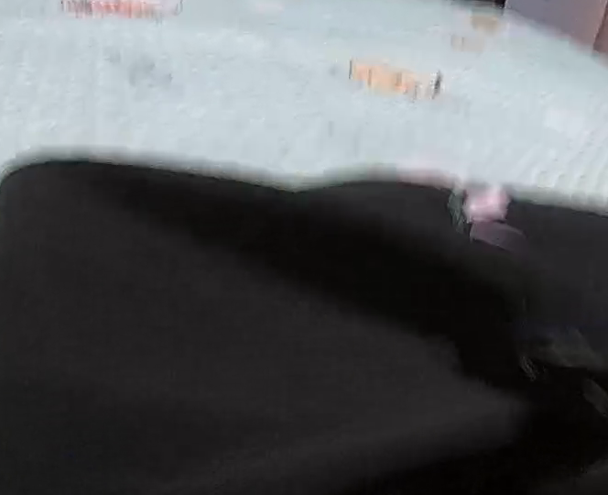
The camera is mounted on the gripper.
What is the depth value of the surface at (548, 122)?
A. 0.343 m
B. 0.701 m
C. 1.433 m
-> B.
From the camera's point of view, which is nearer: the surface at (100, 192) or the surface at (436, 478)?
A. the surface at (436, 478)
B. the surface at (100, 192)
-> A.
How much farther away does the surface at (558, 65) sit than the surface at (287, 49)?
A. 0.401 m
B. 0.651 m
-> A.
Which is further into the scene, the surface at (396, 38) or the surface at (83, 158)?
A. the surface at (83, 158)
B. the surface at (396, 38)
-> B.
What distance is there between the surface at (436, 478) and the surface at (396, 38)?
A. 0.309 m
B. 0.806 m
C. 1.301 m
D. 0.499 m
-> B.
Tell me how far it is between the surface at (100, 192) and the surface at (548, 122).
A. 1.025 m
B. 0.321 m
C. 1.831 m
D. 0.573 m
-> D.
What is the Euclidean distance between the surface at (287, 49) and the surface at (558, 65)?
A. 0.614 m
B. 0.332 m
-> A.
